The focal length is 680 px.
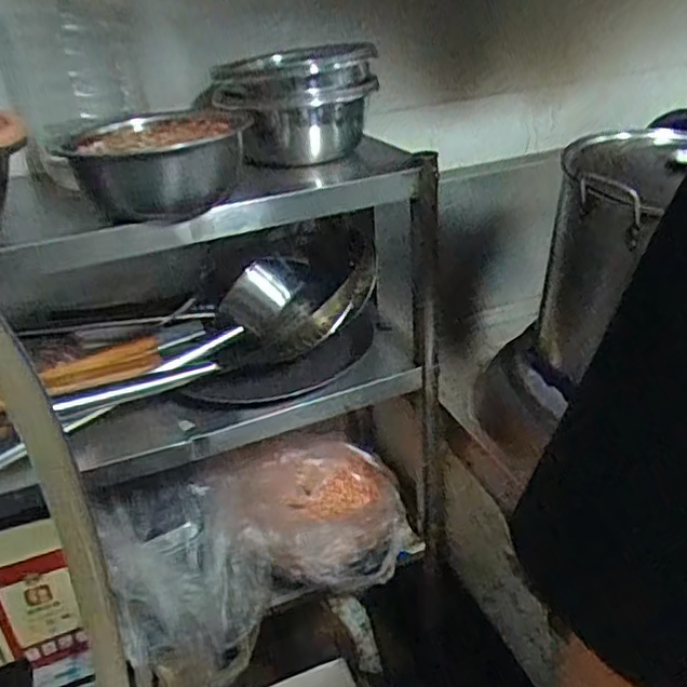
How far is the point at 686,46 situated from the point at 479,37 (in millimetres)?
551

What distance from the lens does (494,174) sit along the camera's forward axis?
1297mm

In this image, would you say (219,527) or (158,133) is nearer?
(158,133)

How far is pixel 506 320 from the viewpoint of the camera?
141.9cm

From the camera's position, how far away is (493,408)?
107.2 centimetres

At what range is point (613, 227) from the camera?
0.926 meters

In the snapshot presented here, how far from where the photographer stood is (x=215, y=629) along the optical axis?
41.46 inches

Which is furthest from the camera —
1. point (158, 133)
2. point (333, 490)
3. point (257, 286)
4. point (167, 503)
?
point (333, 490)

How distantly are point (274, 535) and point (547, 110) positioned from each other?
0.942 meters

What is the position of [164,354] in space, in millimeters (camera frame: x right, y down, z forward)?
(-277, 18, 1059)

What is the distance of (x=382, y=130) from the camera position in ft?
3.477

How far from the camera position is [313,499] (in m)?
1.290

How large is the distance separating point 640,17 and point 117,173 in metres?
1.143

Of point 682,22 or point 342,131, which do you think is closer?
point 342,131

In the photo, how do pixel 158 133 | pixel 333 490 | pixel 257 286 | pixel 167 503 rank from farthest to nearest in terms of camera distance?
1. pixel 333 490
2. pixel 167 503
3. pixel 257 286
4. pixel 158 133

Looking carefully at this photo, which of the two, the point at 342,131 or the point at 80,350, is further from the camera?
the point at 80,350

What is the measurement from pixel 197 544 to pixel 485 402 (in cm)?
51.3

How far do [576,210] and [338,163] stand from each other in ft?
1.114

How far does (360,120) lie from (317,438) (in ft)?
1.992

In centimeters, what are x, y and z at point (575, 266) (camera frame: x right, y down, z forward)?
(33.3, -11.1, 98.2)

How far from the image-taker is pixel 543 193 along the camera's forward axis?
1388 millimetres

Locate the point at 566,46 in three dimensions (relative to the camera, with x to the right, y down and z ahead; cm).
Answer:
(42.7, -56.8, 130.8)

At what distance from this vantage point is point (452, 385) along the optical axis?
1.395 m
